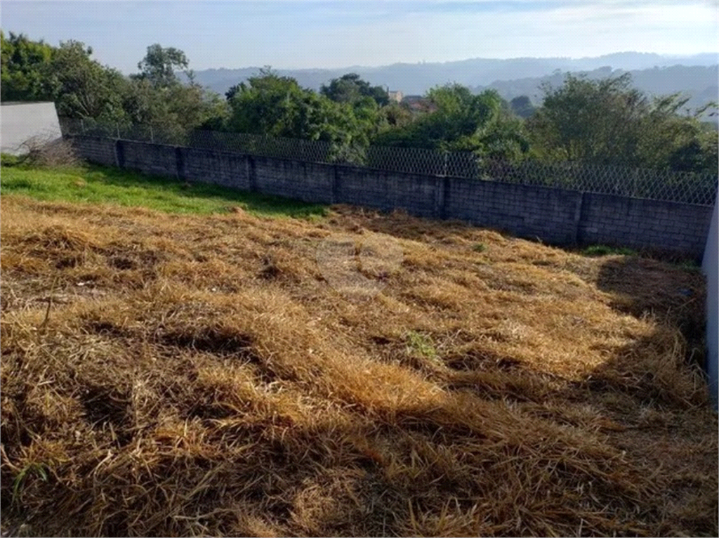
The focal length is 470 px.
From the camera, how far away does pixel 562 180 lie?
24.0 ft

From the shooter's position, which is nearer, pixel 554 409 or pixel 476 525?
pixel 476 525

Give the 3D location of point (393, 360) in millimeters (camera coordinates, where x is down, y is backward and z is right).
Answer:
(519, -2680, 193)

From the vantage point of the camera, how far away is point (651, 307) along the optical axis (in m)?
4.25

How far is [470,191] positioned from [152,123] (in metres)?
11.1

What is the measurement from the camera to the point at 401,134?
1226 cm

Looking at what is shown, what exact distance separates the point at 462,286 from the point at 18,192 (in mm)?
6991

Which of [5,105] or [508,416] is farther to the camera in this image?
[5,105]

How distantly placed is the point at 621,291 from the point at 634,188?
2797 mm

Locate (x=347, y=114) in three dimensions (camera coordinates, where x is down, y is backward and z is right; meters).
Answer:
(-3.85, -11.80, -0.31)

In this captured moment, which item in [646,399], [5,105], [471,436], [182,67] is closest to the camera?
[471,436]

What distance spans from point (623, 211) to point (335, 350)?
6058 millimetres

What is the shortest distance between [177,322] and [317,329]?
79 cm

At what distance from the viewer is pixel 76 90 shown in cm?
1442

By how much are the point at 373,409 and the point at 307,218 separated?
627 cm

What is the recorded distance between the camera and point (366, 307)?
347cm

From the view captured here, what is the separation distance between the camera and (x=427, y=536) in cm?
151

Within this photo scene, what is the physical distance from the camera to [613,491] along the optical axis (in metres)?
1.68

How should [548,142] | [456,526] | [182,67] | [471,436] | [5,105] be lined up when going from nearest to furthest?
[456,526] → [471,436] → [5,105] → [548,142] → [182,67]

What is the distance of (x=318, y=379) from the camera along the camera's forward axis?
2193 mm

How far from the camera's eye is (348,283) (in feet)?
13.3

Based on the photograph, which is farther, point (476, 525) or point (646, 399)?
point (646, 399)

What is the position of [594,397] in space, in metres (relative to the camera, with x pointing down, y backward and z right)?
(0.67, -2.45, 1.22)
